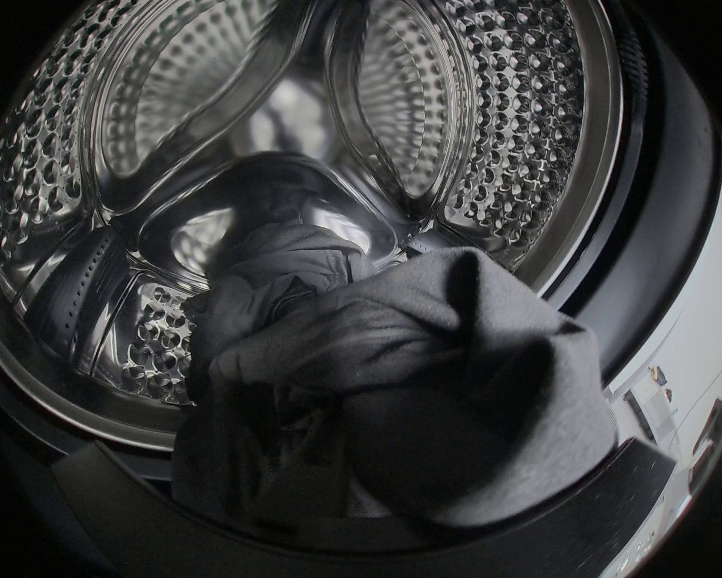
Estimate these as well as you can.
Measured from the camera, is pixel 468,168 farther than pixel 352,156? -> yes
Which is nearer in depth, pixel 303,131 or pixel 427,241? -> pixel 303,131
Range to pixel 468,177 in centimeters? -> about 24.8 centimetres
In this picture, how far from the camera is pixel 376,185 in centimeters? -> about 24.0 centimetres
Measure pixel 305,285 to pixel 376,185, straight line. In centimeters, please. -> about 17.4 centimetres
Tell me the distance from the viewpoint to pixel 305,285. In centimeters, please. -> about 15.1 centimetres
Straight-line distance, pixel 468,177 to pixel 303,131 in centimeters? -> about 24.0 centimetres
